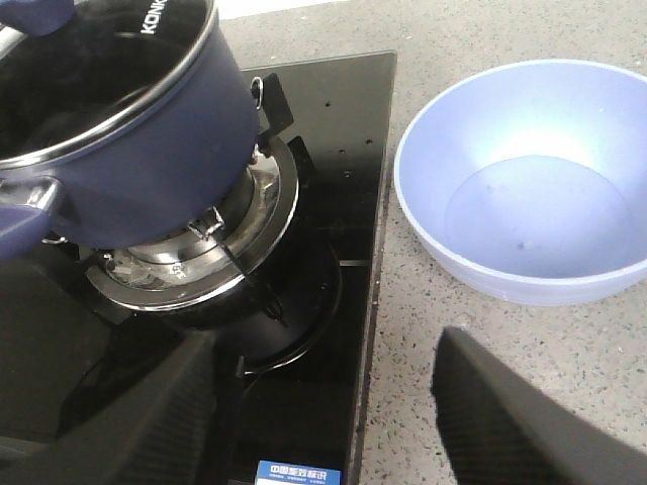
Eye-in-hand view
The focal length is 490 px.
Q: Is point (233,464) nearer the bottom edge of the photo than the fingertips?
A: Yes.
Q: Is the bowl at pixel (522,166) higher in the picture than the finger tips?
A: Yes.
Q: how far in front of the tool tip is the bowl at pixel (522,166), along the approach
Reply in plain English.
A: The bowl lies ahead of the gripper tips, along the gripper axis, by 0.226 metres.
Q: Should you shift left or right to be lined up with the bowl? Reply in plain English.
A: To grasp the bowl, the jaws have to slide right.
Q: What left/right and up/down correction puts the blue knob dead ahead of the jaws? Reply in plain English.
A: You point straight at the blue knob after moving 0.145 metres to the left and 0.084 metres up.
